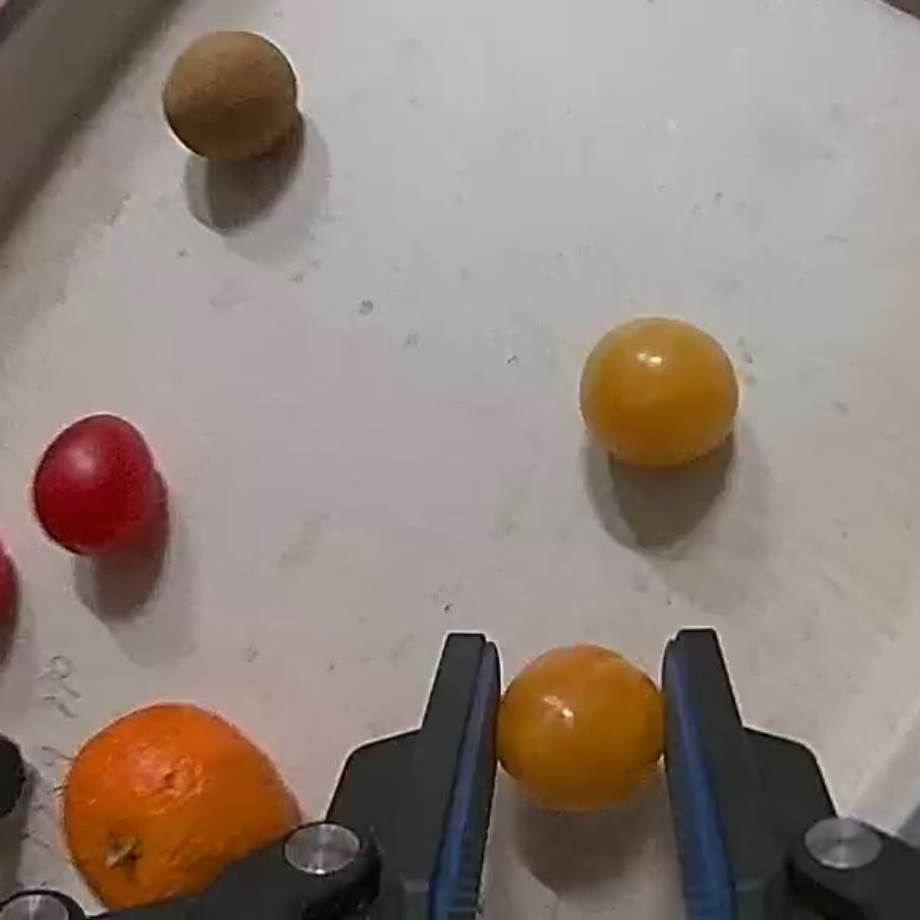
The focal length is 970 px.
<question>Which half of the photo should I crop off to keep the yellow tomato at x=657, y=393, right or left?</question>
<answer>Left.</answer>
<question>If the items were listed from top to bottom as they appear in the image, would the yellow tomato at x=657, y=393 come after the smooth yellow-orange tomato at x=579, y=722?</question>
<answer>No.</answer>
<question>Would you be wrong to say the yellow tomato at x=657, y=393 is in neither the centre nor the left of the picture?</question>
<answer>No.</answer>
